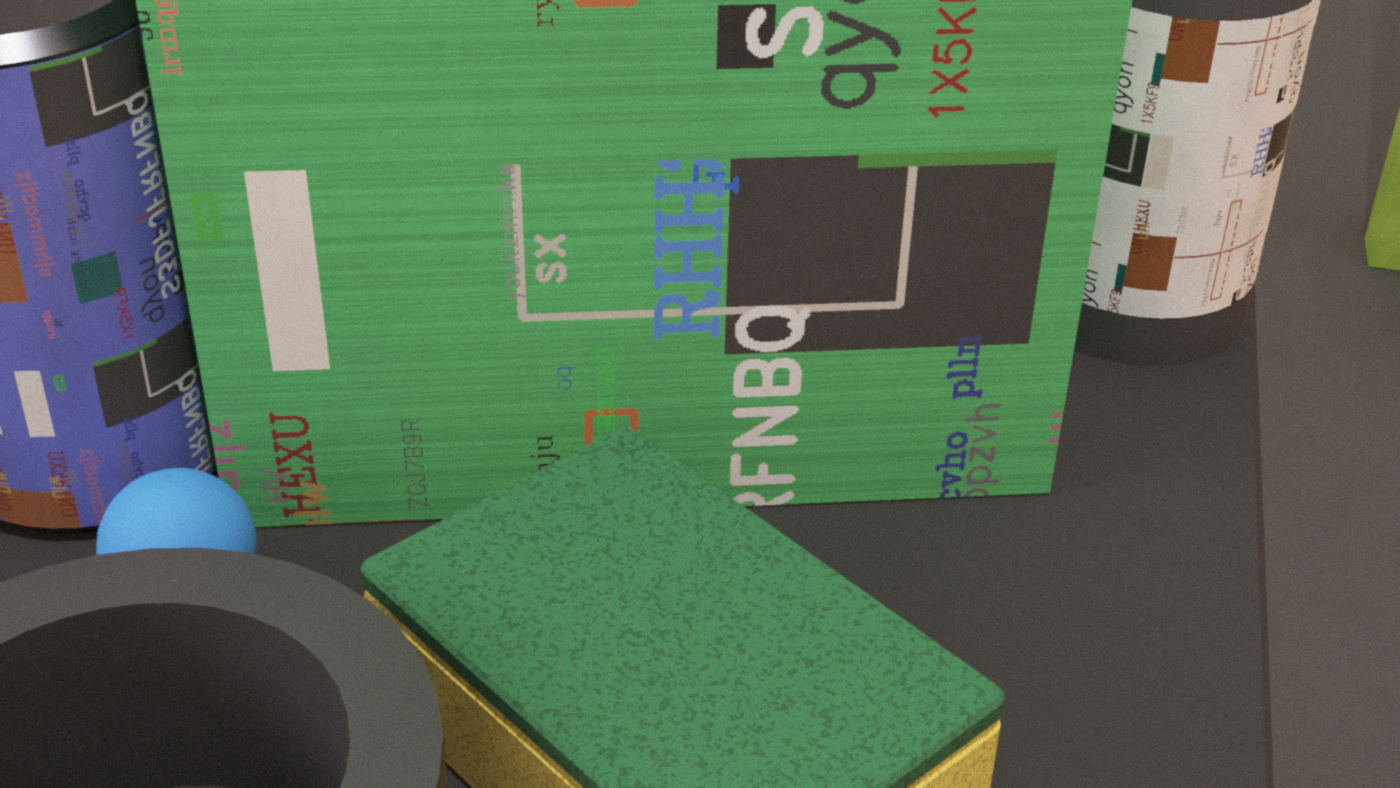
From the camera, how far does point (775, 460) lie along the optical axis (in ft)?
1.387

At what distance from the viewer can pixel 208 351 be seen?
15.42 inches

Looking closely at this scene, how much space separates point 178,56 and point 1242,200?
0.840 ft

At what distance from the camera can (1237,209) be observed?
1.498 feet

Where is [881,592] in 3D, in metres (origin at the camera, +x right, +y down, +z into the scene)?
(0.040, 0.044, 0.408)

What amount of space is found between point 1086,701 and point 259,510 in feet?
0.614

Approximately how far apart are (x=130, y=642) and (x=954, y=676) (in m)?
0.150

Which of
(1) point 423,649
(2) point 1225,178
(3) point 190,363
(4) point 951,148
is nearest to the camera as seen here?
(1) point 423,649

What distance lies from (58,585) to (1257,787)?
232 mm

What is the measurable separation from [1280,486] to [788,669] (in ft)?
5.292

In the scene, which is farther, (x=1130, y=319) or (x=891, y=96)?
(x=1130, y=319)

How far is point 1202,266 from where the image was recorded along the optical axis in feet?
1.521

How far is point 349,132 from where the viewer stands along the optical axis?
0.364 m

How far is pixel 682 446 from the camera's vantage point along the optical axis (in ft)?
1.371

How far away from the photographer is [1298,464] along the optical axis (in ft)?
6.156

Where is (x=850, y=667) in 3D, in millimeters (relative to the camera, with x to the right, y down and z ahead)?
(28, 50, 337)

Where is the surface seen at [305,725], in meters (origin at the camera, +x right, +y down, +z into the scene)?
(-0.072, 0.061, 0.338)

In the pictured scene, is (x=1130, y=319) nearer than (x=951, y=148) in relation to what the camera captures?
No

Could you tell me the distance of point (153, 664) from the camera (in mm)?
340

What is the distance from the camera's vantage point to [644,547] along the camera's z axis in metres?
0.363

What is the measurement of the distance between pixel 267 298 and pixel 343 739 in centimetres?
10.5

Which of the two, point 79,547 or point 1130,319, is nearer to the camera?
point 79,547

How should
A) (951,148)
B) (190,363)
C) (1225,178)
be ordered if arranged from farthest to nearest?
(1225,178) > (190,363) > (951,148)
